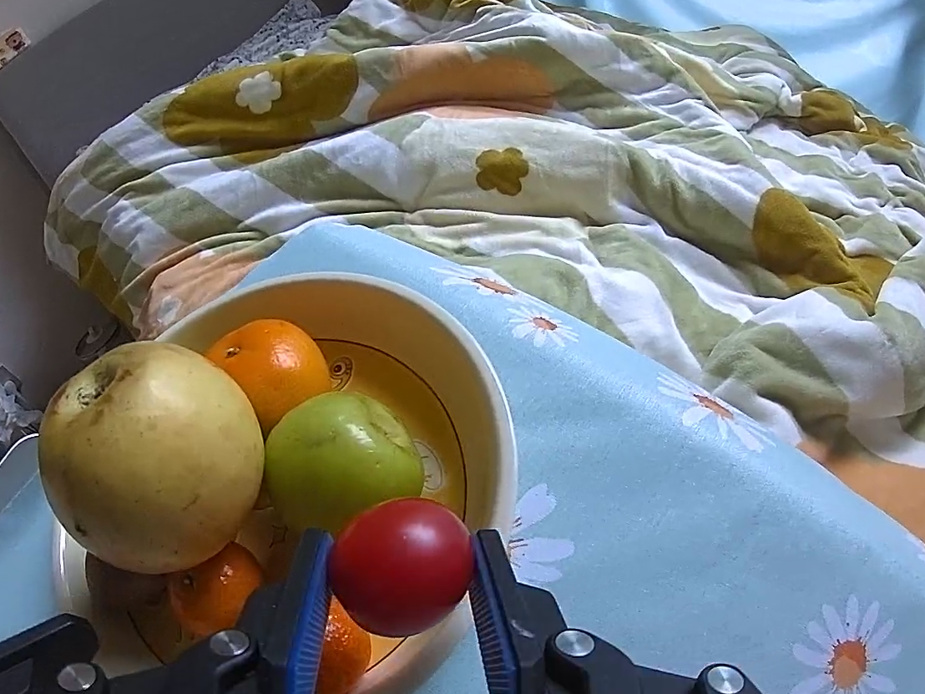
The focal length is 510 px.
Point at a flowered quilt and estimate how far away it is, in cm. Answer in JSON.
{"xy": [689, 195], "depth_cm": 44.9}
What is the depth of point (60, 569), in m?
0.179
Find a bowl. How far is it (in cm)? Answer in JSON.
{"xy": [387, 342], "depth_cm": 21.8}
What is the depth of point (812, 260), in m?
0.366
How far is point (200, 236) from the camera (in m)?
0.670
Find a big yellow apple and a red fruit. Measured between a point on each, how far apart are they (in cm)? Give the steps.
Big yellow apple: pixel (151, 452), depth ≈ 11.9 cm
Red fruit: pixel (401, 564), depth ≈ 10.3 cm
Gap in the image plane ≈ 6.6 cm
Depth gap = 11.9 - 10.3 = 1.6 cm
Straight-line distance = √(gap in the image plane² + depth gap²) = √(6.6² + 1.6²) = 6.8 cm
